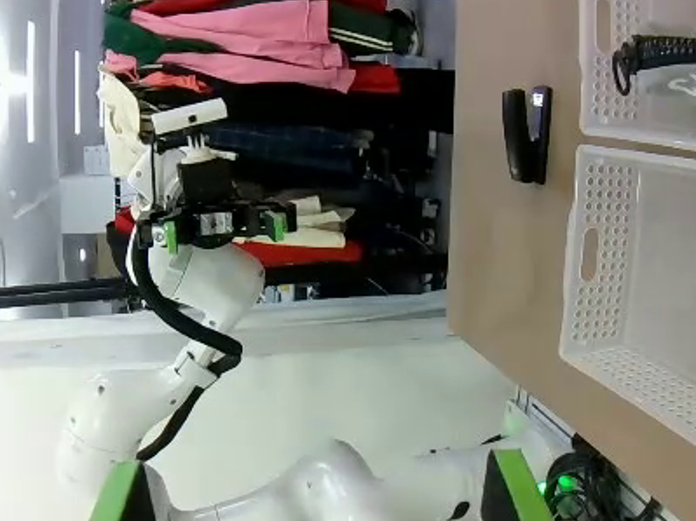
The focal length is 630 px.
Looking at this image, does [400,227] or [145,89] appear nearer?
[145,89]

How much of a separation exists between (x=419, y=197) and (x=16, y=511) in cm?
243.8

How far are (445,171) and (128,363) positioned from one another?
1.960 meters

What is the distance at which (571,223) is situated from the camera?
1.922ft

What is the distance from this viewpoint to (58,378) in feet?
5.839

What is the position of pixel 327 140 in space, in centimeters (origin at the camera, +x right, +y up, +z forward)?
(-6.3, 37.6, 195.5)

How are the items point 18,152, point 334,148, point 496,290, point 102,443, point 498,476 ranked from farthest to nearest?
point 18,152, point 334,148, point 496,290, point 102,443, point 498,476

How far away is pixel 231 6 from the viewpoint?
1717mm

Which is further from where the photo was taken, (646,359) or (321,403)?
(321,403)

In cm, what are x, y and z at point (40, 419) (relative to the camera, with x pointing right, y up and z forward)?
(-96.6, -49.7, 179.1)

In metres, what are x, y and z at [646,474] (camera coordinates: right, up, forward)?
(0.312, -0.217, 0.580)

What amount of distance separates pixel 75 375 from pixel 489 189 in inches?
56.85

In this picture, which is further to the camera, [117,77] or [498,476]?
[117,77]

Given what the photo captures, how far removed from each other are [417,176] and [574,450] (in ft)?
8.737

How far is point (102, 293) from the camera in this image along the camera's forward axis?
205.4cm

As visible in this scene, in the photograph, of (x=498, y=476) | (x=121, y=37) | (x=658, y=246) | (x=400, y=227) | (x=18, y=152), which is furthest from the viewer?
(x=18, y=152)

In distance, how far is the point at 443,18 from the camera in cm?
285.3

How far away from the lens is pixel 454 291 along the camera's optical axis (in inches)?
40.14

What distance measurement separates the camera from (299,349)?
1.980m

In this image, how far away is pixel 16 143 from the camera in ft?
13.744

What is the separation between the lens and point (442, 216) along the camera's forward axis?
10.583ft

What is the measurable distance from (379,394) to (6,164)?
10.958 ft

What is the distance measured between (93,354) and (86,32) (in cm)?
474.1
